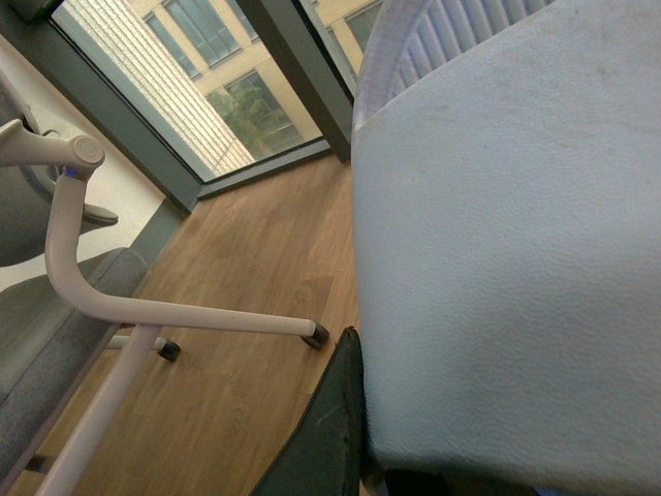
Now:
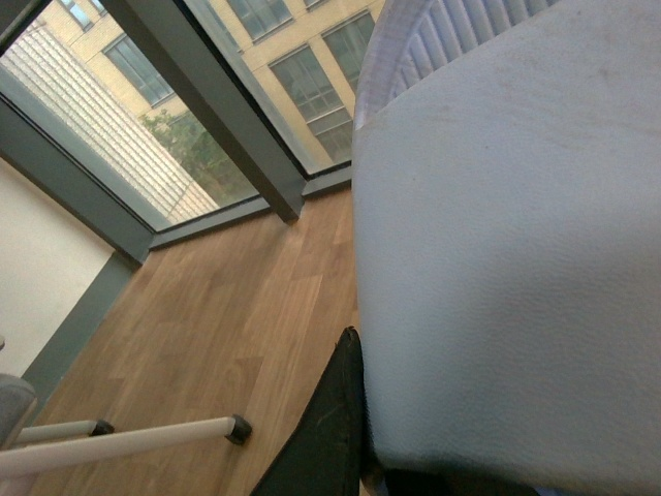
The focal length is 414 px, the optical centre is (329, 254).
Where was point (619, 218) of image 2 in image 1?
moved
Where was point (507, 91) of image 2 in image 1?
on the gripper
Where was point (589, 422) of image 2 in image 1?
on the gripper
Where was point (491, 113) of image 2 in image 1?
on the gripper
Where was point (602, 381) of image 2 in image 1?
on the gripper
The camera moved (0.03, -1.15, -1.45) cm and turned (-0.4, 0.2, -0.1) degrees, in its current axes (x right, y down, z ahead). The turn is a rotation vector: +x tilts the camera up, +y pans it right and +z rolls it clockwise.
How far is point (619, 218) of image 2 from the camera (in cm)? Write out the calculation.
Match in image 1: it moved, so can't triangulate
Estimated depth ≈ 7.0 cm
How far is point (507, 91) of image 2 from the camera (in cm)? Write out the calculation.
Match in image 1: it moves with the camera, so can't triangulate
Estimated depth ≈ 6.9 cm
